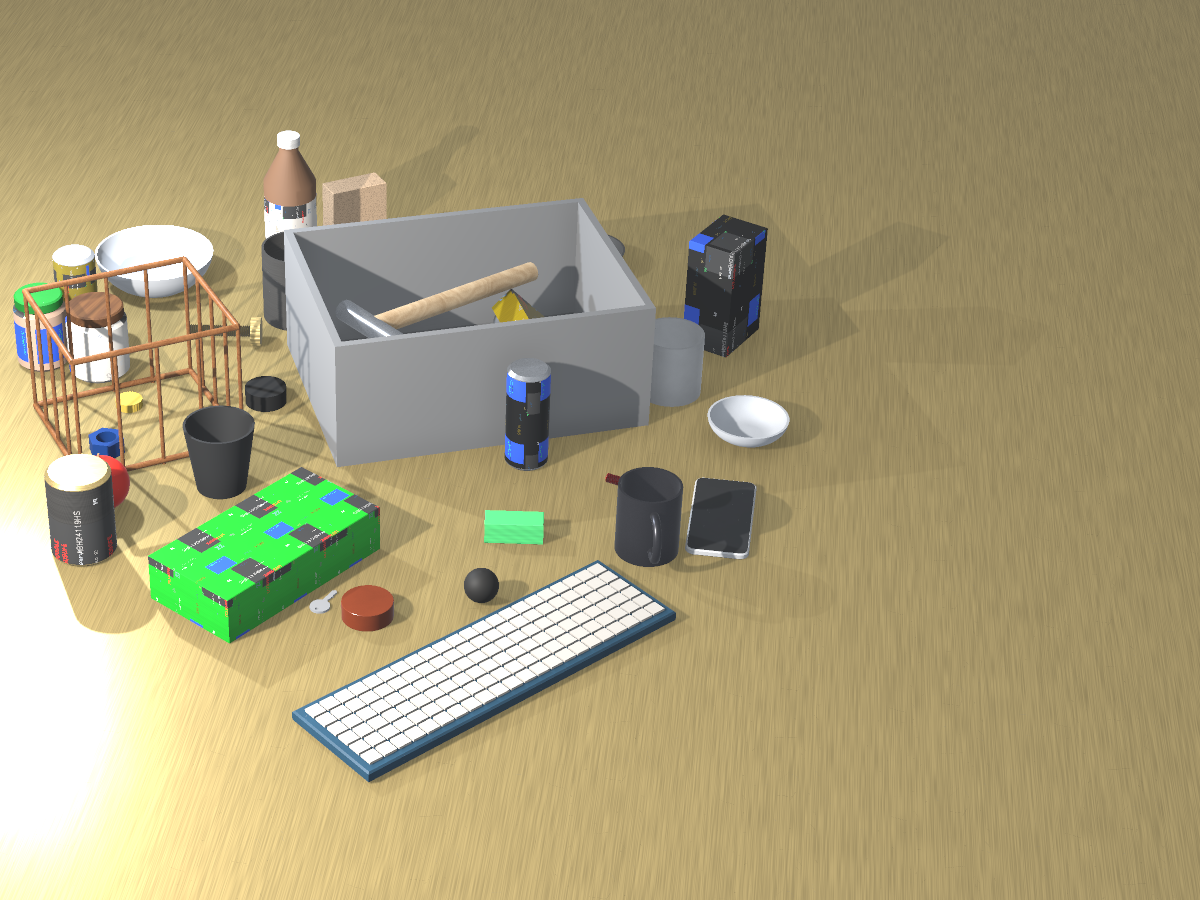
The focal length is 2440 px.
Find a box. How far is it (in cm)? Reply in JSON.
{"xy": [264, 554], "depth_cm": 271.2}
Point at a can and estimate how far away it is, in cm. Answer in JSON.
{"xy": [80, 509], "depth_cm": 273.2}
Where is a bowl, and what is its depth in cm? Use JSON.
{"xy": [748, 420], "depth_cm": 309.3}
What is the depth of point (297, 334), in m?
3.121
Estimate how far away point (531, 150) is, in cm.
372.1
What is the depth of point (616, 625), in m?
2.701
